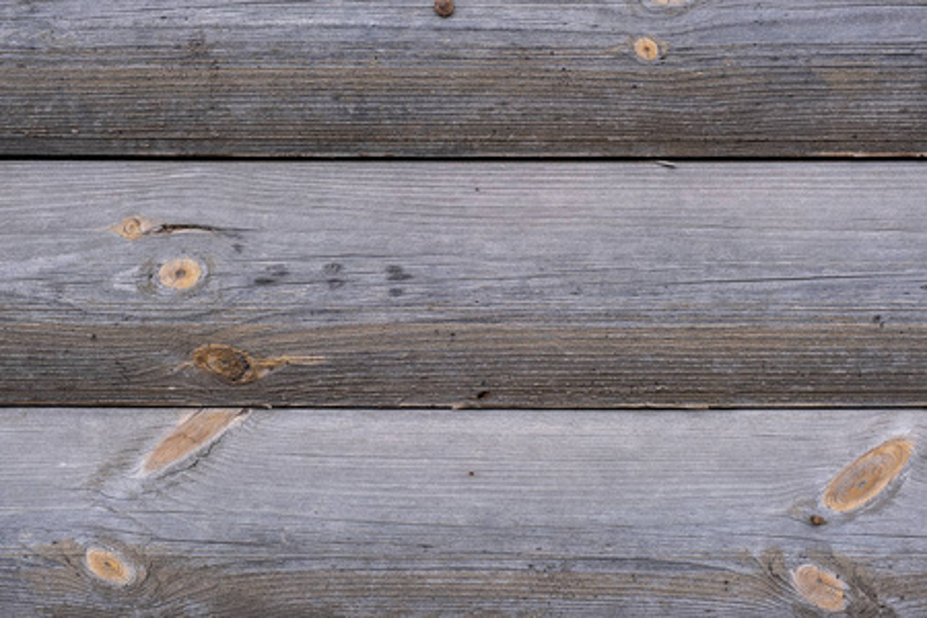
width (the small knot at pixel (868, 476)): 0.022 m
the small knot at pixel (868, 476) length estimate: 0.061 m
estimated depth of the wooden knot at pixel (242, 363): 0.518 m
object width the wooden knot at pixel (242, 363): 0.019 m
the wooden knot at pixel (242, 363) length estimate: 0.074 m
